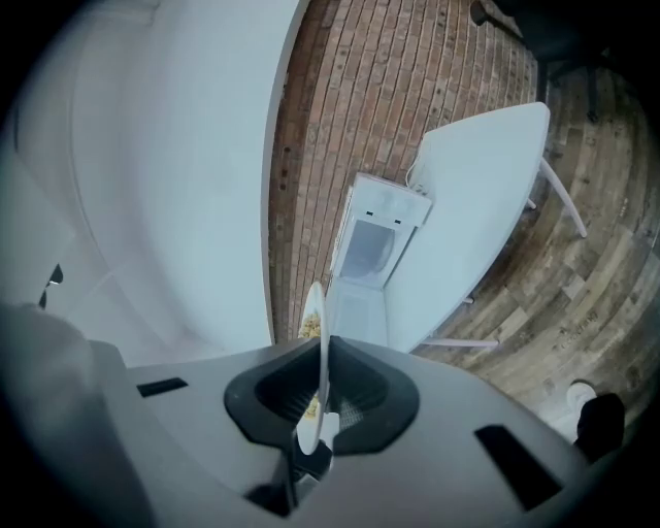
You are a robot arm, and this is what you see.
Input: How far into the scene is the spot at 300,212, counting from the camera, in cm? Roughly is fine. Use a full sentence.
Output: From the lens, the spot at 300,212 is about 85 centimeters away.
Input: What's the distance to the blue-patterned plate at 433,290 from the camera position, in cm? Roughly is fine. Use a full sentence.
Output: I can't spot any blue-patterned plate.
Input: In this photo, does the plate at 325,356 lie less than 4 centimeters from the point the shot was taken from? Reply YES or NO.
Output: NO.
